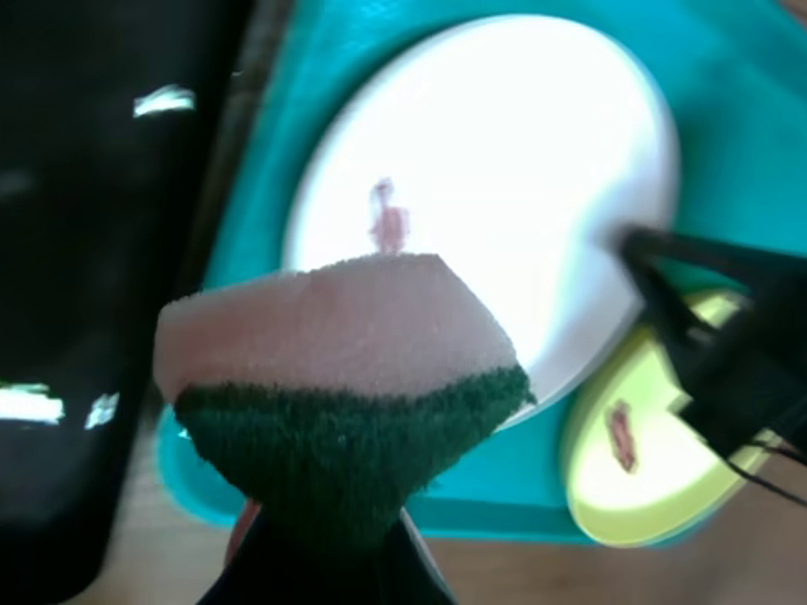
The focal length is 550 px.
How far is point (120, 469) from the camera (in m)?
0.235
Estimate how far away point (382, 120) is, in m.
0.215
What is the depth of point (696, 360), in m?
0.219
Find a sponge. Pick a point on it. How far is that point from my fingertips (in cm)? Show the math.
Where the fingertips would meet: at (321, 496), depth ≈ 9.5 cm
Sponge: at (337, 372), depth ≈ 6.7 cm
Ahead = object depth − fingertip depth = 6.7 − 9.5 = -2.8 cm
Right of the fingertips ≈ 0.2 cm
Down from the fingertips ≈ -2.5 cm
Straight-line distance = √(ahead² + right² + down²) = √((-2.8)² + 0.2² + (-2.5)²) = 3.8 cm
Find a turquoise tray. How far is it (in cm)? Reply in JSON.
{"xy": [764, 94], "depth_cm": 28.0}
